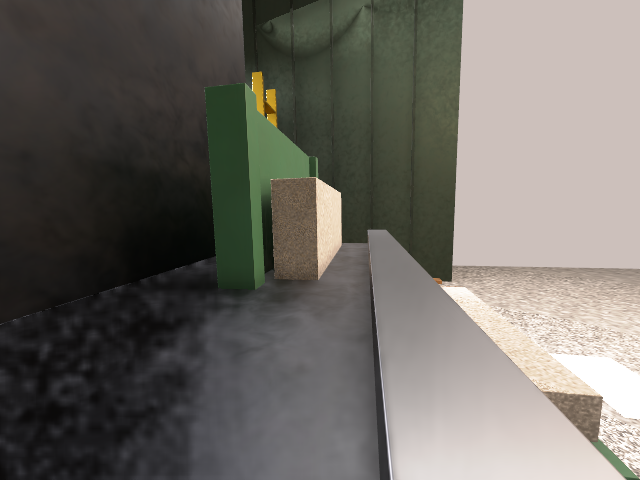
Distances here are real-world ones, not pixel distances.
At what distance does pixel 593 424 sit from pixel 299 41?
409.0 centimetres

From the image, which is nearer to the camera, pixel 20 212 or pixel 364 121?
pixel 20 212

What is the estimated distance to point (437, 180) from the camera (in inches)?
125.60

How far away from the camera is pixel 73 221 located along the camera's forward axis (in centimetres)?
45.7

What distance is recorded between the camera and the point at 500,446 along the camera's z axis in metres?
0.099

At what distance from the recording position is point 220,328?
0.338 metres

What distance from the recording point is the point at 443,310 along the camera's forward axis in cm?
23.2

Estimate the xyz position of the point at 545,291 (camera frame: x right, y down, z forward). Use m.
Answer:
(2.510, 0.573, 2.859)

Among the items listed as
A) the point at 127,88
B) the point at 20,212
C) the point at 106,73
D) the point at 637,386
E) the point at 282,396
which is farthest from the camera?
the point at 637,386

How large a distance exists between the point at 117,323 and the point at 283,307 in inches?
9.08

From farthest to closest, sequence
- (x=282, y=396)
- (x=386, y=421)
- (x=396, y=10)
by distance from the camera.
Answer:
(x=396, y=10) → (x=282, y=396) → (x=386, y=421)

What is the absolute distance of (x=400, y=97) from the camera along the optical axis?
3.152 meters

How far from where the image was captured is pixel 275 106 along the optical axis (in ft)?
9.116

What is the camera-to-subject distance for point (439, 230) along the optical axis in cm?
325.5

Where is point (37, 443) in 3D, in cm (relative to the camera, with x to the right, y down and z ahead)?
(-19.0, 13.7, 17.3)

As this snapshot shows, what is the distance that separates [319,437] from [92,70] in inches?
27.66

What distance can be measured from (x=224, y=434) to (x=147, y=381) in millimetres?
108

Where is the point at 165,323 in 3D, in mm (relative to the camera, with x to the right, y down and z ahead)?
(-214, 116, 356)

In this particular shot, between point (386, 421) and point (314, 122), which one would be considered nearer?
point (386, 421)

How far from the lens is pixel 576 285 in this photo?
10.005ft

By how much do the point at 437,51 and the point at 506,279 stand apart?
2950 mm

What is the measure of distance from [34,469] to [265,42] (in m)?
4.234

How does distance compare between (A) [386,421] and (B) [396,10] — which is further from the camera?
(B) [396,10]
